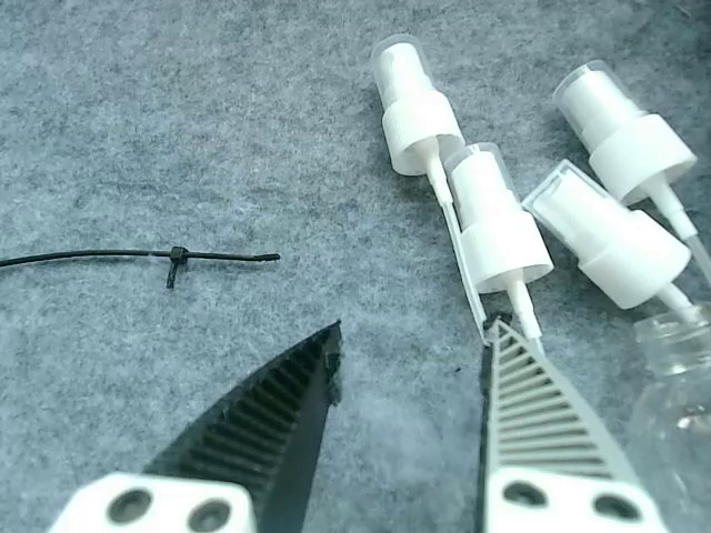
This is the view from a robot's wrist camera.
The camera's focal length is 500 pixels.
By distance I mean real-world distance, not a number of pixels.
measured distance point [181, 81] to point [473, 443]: 16.3 centimeters.
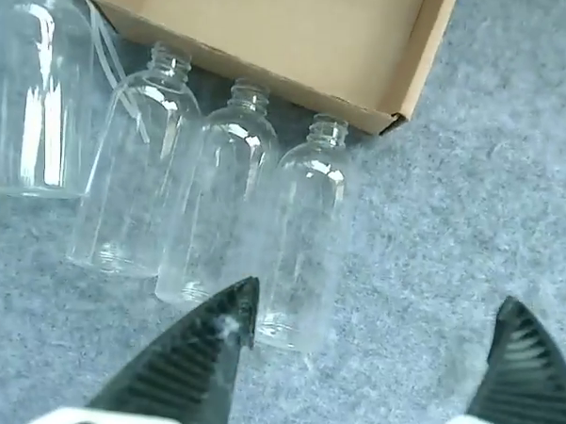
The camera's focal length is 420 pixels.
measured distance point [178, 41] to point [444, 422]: 23.4 centimeters.
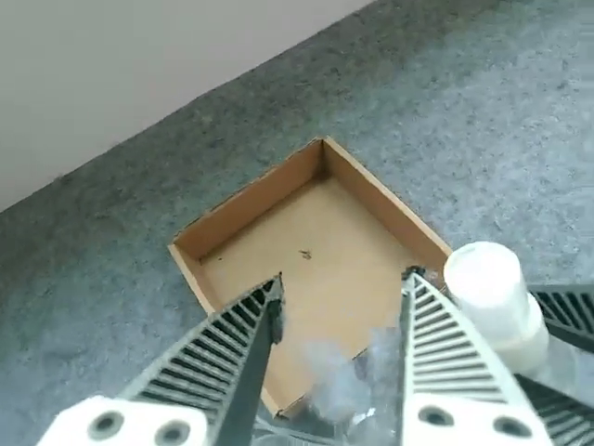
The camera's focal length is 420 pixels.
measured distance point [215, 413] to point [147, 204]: 34.6 centimeters.
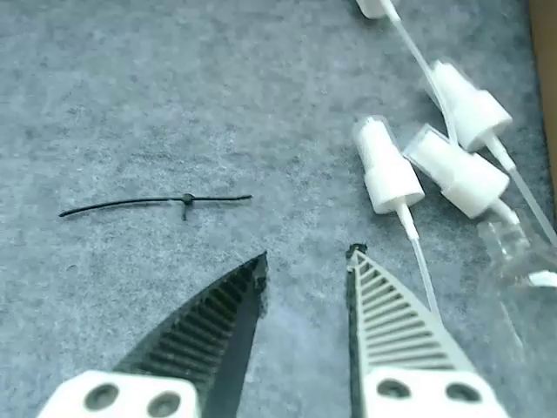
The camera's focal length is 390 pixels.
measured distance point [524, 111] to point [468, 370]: 15.6 centimeters.
